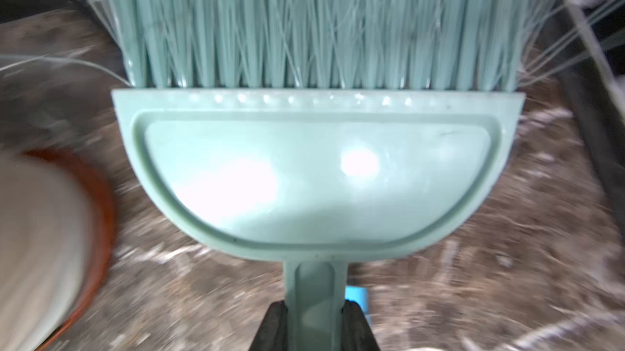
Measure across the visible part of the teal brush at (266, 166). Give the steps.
Physical span ≈ 11.6 cm
Edge pixels: (133, 166), (503, 166)
Span in pixels = 503 - 133 = 370 px
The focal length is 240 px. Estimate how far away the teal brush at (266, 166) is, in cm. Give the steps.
Distance from the camera = focal length * physical span / span in pixels = 240 * 11.6 / 370 = 7.5 cm
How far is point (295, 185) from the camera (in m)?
0.077
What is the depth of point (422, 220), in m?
0.078
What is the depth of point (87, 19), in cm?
37.0
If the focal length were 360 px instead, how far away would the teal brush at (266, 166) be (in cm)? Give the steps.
Distance from the camera = focal length * physical span / span in pixels = 360 * 11.6 / 370 = 11.3 cm
